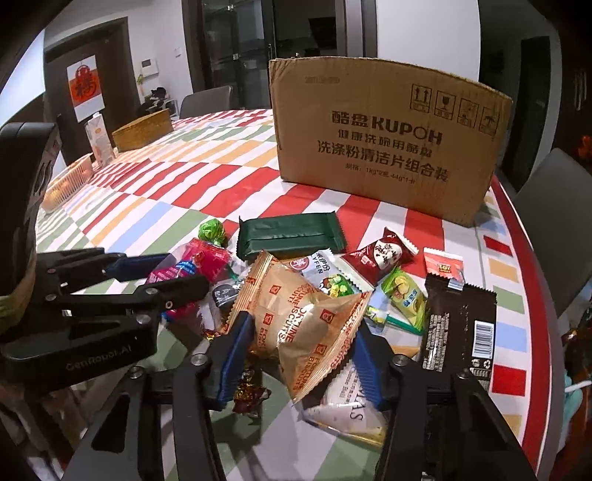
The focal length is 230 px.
What's the z-distance of the spot at (259, 413) from the camera? 10.3 cm.
So how far is the spot at (241, 383) from the spot at (449, 224)? 23.3 cm.
Can you see whether the spot at (470, 174) or the spot at (241, 383) is farther from the camera? The spot at (470, 174).
